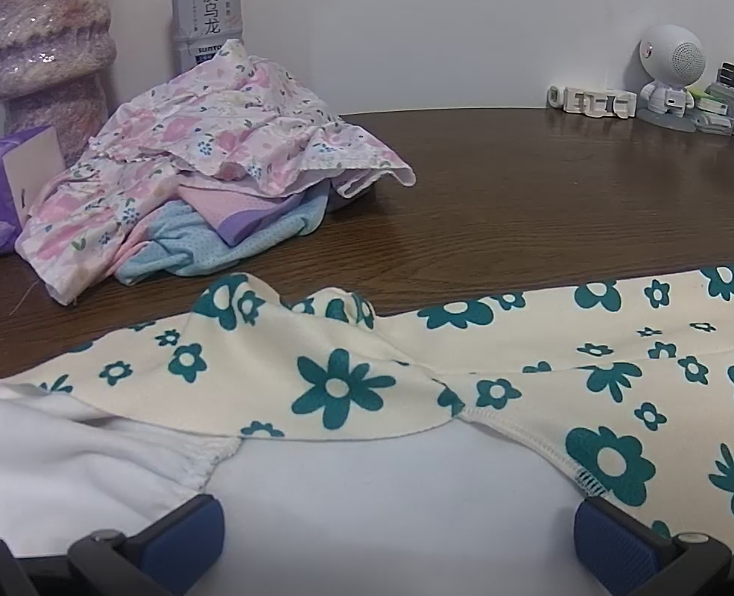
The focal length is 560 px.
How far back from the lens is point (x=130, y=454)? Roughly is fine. 16 cm
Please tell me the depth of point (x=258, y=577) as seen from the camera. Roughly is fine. 13 cm
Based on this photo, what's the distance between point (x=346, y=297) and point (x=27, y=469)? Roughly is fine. 13 cm
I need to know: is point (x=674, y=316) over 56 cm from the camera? no
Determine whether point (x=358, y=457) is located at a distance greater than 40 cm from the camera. no
